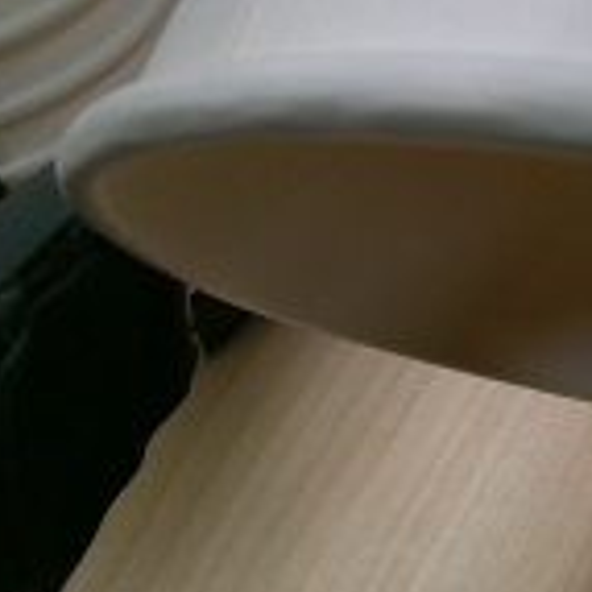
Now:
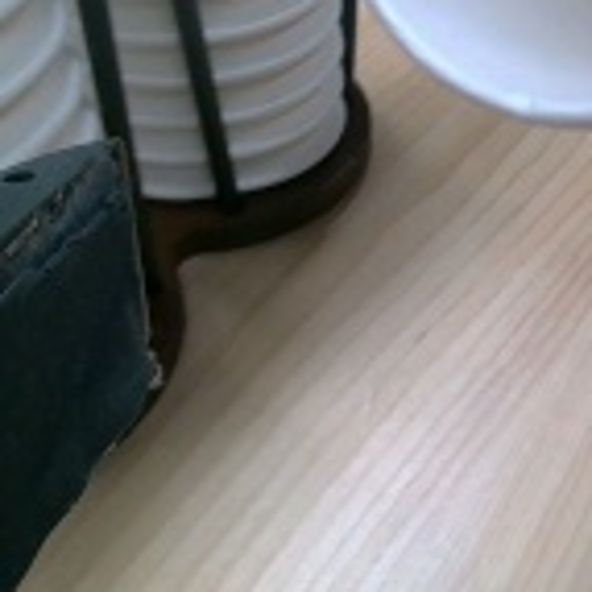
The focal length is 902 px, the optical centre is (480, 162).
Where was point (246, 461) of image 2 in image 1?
hidden
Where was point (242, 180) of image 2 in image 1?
hidden
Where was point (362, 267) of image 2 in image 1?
hidden
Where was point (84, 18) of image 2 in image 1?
out of view
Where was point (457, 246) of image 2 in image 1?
hidden
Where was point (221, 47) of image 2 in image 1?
out of view
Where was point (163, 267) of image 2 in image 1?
hidden
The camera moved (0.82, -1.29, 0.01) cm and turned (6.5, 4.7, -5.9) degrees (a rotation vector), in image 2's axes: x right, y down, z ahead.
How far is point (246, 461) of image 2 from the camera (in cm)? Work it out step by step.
Same point in image 1: hidden, so can't triangulate
Depth by eye ≈ 21.8 cm
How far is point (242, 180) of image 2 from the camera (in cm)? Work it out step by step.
Same point in image 1: hidden, so can't triangulate
Depth by eye ≈ 27.0 cm
